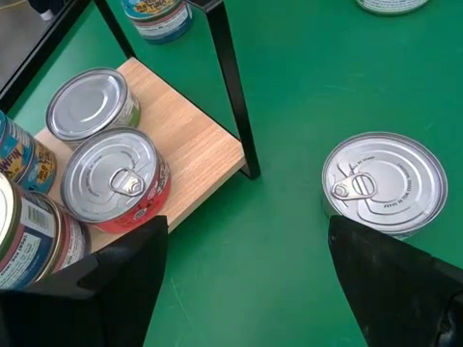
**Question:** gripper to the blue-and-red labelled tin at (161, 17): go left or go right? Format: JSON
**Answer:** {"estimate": "left"}

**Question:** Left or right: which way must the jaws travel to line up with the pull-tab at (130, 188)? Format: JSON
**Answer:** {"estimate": "left"}

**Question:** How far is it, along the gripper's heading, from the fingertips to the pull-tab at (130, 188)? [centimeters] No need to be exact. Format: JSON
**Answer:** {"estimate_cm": 13}

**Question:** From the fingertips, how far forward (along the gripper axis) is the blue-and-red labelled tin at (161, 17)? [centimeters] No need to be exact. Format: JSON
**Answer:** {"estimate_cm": 34}

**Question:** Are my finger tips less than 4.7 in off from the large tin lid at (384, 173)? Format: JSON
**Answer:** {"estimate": false}

